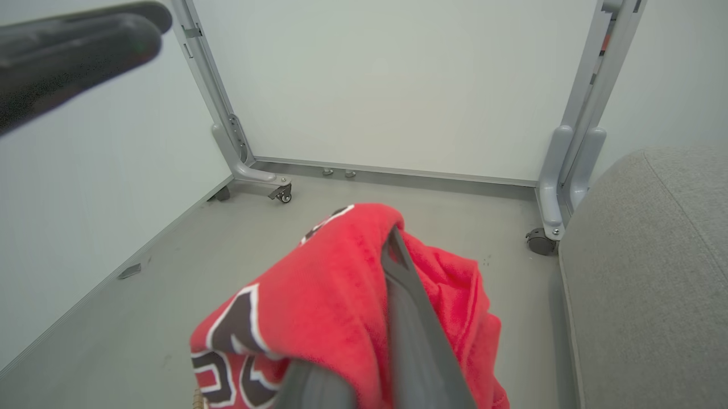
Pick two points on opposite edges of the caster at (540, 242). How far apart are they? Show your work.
Physical size: about 6.4 cm
Edges: (530, 232), (551, 253)
Apparent size = sqrt((551 - 530)^2 + (253 - 232)^2) = 30 px
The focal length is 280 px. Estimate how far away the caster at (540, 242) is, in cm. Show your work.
Depth = focal length * physical size / apparent size = 280 * 6.4 / 30 = 59.7 cm
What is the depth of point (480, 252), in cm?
66.0
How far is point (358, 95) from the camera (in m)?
0.75
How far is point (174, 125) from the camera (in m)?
0.71
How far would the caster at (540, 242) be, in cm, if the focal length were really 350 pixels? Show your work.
Depth = focal length * physical size / apparent size = 350 * 6.4 / 30 = 74.7 cm
